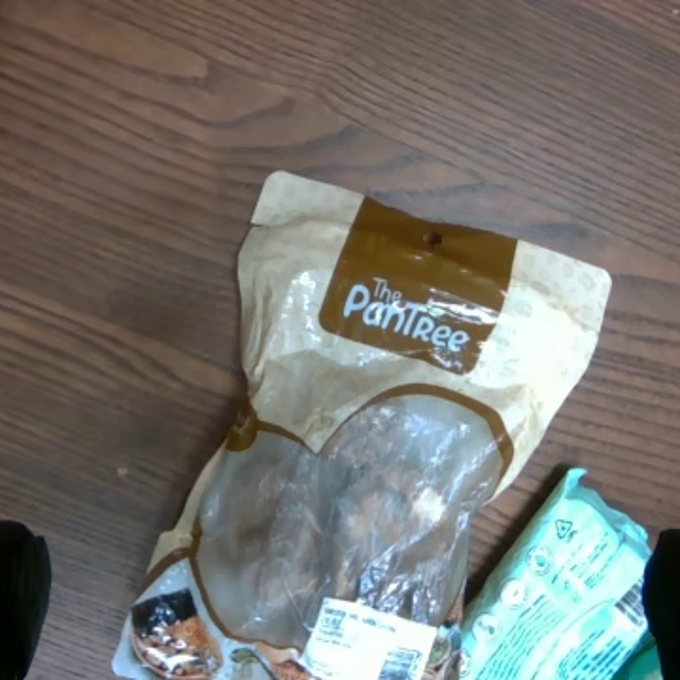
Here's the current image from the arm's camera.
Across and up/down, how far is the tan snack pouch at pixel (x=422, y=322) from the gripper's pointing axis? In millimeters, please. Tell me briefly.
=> Go 35mm right and 31mm down.
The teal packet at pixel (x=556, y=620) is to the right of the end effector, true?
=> yes
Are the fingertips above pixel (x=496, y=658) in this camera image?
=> Yes.
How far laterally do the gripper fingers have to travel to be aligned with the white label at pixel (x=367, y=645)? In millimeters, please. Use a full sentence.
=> Measured left/right from the fingertips, the white label at pixel (x=367, y=645) sits 12mm right.
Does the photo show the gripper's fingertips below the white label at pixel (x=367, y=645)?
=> No.
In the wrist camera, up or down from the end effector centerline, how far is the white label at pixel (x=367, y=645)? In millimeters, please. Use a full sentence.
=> In the gripper frame, the white label at pixel (x=367, y=645)'s up/down displacement from the approach line is 148mm down.
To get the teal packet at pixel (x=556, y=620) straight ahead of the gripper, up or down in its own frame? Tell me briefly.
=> Move down.
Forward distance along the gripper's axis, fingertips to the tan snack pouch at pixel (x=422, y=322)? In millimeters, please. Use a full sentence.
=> The forward distance from the fingertips along the approach axis to the tan snack pouch at pixel (x=422, y=322) is 158mm.
